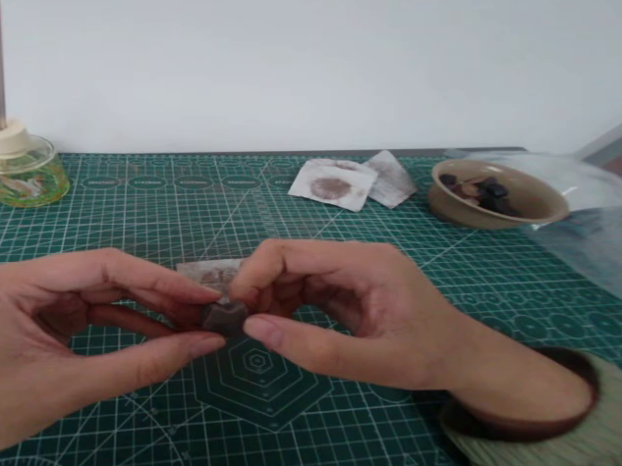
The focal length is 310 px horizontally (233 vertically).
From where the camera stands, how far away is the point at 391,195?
0.373 meters

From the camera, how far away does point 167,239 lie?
9.53 inches

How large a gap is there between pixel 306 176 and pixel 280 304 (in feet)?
0.724

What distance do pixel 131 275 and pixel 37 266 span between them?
36mm

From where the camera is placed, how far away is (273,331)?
0.120 metres

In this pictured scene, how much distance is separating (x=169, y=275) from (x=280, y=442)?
0.149 m

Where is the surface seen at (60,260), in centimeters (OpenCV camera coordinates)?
(-9.2, 1.3, 9.2)

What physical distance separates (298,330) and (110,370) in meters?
0.072

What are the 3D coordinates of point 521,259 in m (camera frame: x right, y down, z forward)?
(0.175, 0.035, 0.363)

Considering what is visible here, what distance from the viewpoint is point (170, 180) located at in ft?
0.985

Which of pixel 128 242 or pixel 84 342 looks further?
pixel 128 242

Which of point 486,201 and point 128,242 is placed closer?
point 128,242

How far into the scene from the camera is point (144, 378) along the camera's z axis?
0.301 feet

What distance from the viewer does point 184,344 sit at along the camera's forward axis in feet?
0.346

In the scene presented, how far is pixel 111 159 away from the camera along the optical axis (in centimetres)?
29.4

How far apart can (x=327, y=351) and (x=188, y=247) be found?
0.171 metres

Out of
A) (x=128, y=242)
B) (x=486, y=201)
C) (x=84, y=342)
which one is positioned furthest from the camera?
(x=486, y=201)

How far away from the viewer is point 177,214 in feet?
0.878

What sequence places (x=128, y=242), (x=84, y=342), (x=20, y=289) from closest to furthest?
(x=20, y=289), (x=84, y=342), (x=128, y=242)

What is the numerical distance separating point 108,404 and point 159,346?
101mm

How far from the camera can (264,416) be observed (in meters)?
0.171

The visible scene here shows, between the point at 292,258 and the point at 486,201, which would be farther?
the point at 486,201

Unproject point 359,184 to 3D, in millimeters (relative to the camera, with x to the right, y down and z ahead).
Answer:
(44, -65, 362)
